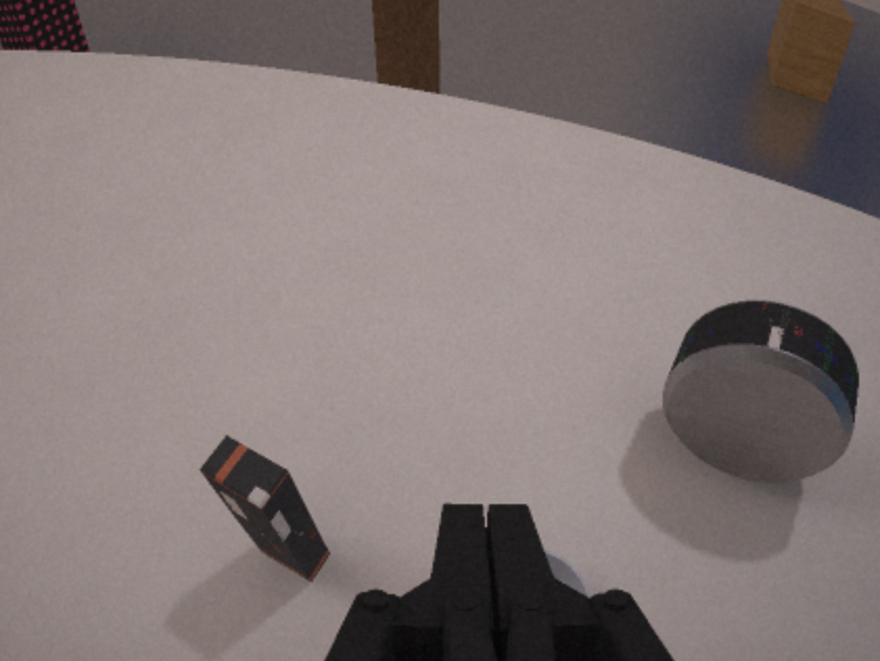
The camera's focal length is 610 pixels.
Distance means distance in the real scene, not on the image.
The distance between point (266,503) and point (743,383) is 17.6 cm.
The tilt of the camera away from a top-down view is 40 degrees.
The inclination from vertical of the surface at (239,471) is 90 degrees.
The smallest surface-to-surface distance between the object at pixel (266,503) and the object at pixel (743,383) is 15.1 cm.
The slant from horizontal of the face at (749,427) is 90 degrees.
